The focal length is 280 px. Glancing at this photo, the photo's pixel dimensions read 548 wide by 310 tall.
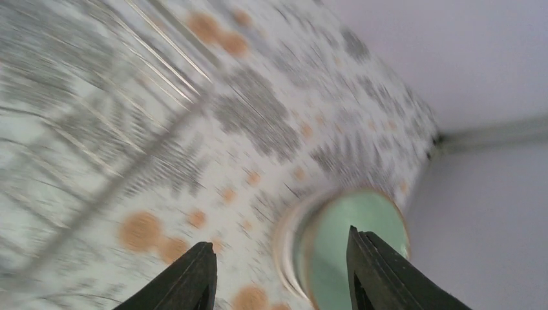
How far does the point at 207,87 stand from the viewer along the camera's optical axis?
1.062ft

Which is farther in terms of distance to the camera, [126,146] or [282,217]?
[282,217]

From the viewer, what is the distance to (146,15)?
0.306m

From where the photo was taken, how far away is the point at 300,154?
1.184 ft

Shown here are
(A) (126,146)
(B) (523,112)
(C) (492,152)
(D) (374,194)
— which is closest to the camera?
(D) (374,194)

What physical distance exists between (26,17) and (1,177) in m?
0.153

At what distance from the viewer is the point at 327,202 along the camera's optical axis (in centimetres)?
25.9

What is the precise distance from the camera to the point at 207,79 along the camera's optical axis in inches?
12.79

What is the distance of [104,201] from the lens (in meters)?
0.272

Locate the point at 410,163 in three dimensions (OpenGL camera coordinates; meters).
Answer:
(0.211, -0.010, -0.433)

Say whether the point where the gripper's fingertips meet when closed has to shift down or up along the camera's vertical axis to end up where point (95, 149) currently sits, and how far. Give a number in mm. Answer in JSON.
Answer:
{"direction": "up", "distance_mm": 42}

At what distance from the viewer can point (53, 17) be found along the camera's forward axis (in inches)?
10.69

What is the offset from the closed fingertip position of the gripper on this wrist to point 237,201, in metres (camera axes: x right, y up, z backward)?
(-0.046, -0.018, -0.227)

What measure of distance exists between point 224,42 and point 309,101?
5.19 inches

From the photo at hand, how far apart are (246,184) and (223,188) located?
0.092ft

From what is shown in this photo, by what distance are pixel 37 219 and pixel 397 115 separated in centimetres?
46.5

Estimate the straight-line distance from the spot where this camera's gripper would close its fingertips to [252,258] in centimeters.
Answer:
24.3

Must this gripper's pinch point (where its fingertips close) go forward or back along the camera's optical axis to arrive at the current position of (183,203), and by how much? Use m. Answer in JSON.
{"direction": "forward", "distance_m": 0.204}

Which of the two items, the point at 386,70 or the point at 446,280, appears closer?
the point at 446,280

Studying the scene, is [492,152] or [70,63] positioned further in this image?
[492,152]

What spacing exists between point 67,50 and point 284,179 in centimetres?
26.7

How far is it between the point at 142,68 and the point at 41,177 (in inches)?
5.65

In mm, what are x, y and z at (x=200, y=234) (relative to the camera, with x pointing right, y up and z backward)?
(-82, -84, -303)

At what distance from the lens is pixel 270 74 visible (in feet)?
1.171

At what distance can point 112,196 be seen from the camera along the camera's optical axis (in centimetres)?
27.5

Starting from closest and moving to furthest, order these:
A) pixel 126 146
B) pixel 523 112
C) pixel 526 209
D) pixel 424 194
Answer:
pixel 126 146, pixel 526 209, pixel 523 112, pixel 424 194

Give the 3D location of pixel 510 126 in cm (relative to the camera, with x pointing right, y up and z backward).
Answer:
(34.1, 4.4, -39.9)
